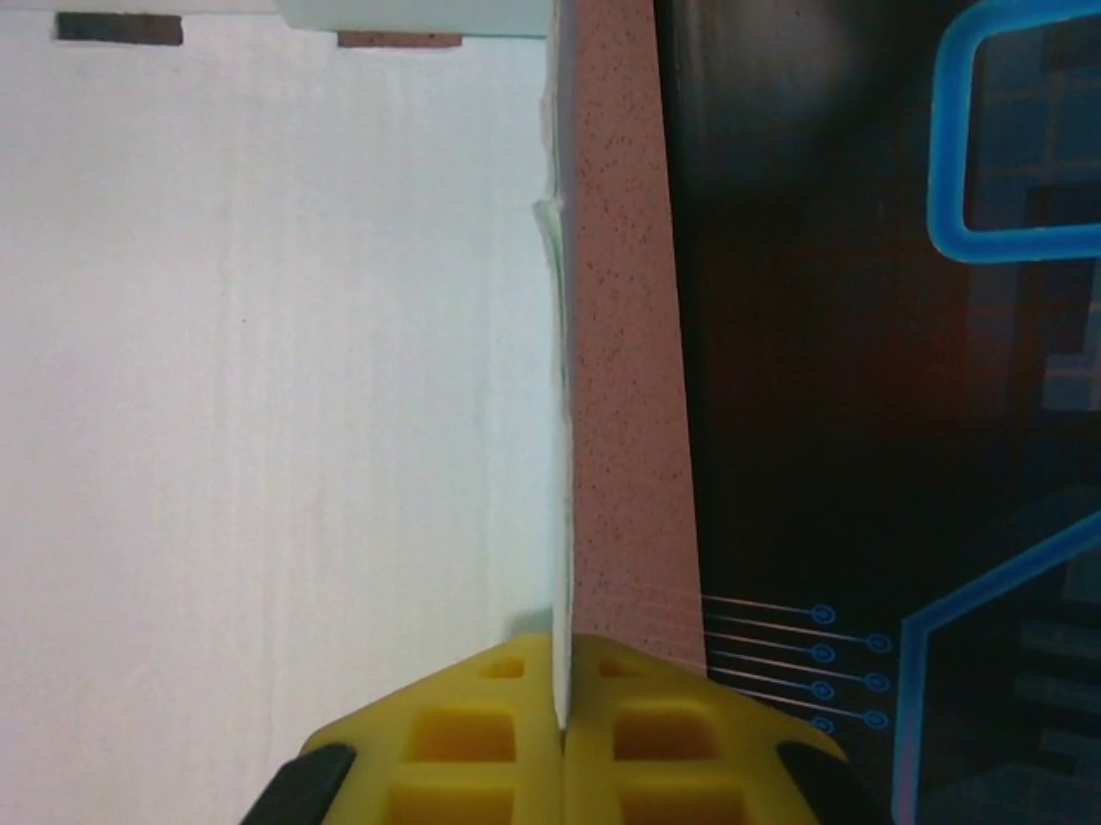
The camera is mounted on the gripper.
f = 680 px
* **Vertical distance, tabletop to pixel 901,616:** 5.4 inches
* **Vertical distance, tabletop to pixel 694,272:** 0.0 inches
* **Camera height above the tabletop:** 5.5 inches
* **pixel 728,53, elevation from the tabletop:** 1.3 inches
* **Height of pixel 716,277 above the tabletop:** 0.7 inches
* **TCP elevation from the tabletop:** 3.9 inches
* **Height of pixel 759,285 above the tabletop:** 1.8 inches
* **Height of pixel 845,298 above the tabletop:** 3.8 inches
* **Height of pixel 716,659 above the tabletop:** 0.0 inches
